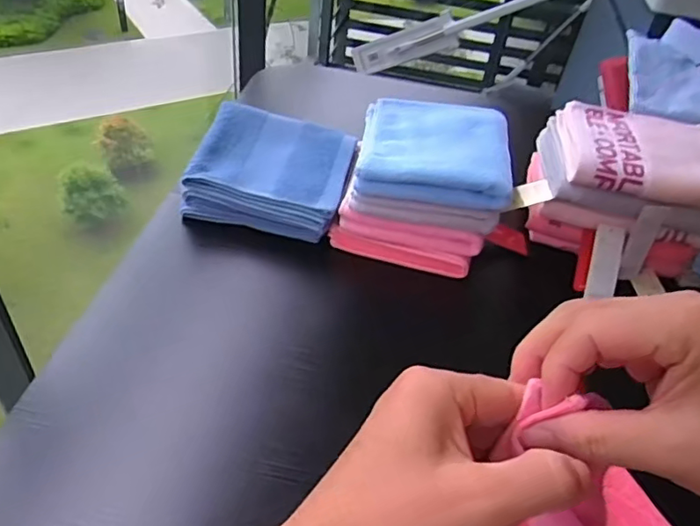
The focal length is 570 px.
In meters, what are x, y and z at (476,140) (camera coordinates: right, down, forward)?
(0.140, -0.137, 0.642)

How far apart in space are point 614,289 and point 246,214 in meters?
0.433

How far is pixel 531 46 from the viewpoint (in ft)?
7.303

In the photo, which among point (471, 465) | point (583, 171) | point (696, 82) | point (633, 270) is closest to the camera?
point (471, 465)

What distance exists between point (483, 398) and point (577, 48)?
1.938 metres

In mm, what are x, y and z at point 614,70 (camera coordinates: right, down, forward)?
(389, -284, 855)

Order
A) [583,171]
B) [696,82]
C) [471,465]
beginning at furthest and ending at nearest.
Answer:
[696,82], [583,171], [471,465]

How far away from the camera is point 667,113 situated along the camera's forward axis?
74.3 centimetres

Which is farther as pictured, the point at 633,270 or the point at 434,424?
the point at 633,270

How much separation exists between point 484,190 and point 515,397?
0.356 metres

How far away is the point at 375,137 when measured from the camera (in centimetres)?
66.8

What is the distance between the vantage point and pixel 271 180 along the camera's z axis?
0.674 meters

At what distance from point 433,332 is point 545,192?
0.251m

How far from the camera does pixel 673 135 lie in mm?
663

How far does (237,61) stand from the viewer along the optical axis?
58.14 inches

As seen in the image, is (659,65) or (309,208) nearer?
(309,208)

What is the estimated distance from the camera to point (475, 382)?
262 millimetres

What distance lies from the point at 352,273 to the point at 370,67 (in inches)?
66.04

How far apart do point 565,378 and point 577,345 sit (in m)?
0.017

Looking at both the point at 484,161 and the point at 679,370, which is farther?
the point at 484,161

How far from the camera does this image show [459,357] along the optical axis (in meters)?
0.793

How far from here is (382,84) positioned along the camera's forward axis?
2182 mm

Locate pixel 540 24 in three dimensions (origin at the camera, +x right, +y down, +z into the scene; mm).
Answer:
(704, -887, 2139)
